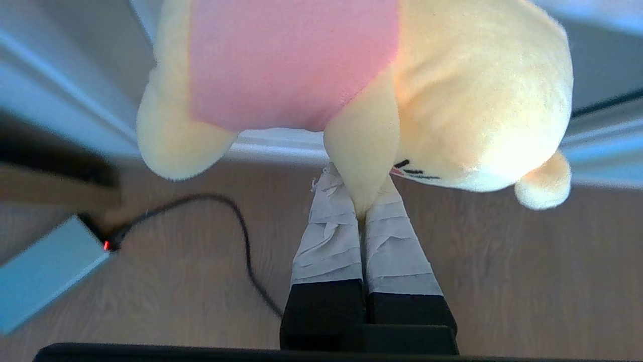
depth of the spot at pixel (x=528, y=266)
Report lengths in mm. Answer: 926 mm
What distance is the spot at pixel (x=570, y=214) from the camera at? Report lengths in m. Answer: 0.985 m
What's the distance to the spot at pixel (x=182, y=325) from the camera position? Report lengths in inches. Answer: 26.9 in
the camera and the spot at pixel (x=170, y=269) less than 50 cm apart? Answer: no
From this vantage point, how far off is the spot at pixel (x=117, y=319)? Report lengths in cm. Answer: 65.3 cm
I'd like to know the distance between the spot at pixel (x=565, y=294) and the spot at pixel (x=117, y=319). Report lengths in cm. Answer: 116.1 cm
